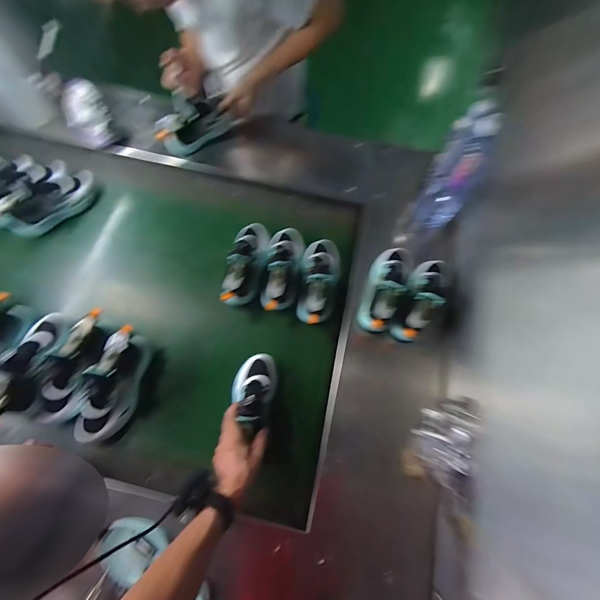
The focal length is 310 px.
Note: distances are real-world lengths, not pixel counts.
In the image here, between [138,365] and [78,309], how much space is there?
0.318m

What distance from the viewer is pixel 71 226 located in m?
0.806

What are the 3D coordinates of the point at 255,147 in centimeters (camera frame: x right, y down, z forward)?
(-14.9, -51.1, 102.8)

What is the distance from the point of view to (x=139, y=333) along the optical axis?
730 millimetres

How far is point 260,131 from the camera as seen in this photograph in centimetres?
99.2

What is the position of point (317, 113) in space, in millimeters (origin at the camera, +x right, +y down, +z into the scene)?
(61, -631, 1033)

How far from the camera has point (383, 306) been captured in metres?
0.651

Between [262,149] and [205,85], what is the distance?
242 mm

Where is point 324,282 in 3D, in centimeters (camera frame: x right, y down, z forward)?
(5.6, -4.1, 70.0)

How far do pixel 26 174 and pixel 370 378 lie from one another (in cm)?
95.4

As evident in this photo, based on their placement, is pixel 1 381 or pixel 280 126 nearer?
pixel 1 381

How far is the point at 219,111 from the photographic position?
2.824 ft

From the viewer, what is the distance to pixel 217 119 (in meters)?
0.873

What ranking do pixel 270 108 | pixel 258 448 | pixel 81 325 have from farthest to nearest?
pixel 270 108 → pixel 81 325 → pixel 258 448

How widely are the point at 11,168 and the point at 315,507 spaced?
3.427 ft

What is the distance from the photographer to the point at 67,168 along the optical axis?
2.716ft

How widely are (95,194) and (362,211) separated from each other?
73.4 cm

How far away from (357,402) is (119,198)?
2.777 feet

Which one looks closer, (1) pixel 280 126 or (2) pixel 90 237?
(2) pixel 90 237

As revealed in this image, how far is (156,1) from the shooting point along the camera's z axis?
69.9cm

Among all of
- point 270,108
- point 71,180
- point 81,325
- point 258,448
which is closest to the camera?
point 258,448

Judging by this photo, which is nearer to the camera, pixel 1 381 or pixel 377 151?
pixel 1 381

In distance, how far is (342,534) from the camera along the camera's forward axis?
59.3 centimetres
